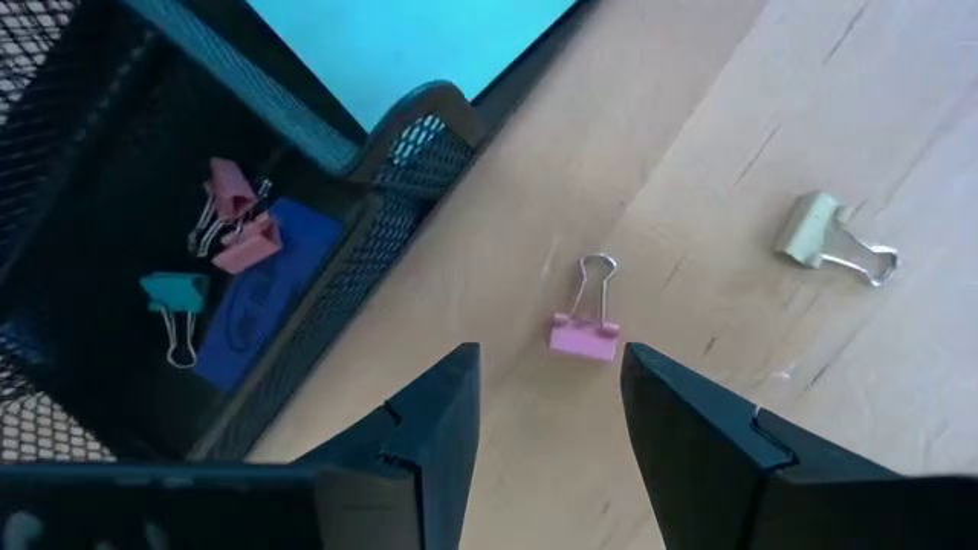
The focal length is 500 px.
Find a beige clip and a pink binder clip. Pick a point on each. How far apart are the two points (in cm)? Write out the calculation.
Beige clip: pixel (827, 242), depth ≈ 11.6 cm
Pink binder clip: pixel (586, 330), depth ≈ 12.2 cm
Offset in the image plane ≈ 6.0 cm
Depth offset = 12.2 - 11.6 = 0.6 cm
Straight-line distance = sqrt(offset in the image plane^2 + depth offset^2) = sqrt(6.0^2 + 0.6^2) = 6.0 cm
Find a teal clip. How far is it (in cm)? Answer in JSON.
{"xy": [173, 298], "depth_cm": 12.6}
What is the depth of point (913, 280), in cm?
11.5
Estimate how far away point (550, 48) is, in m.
0.12
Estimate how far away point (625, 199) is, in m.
0.12
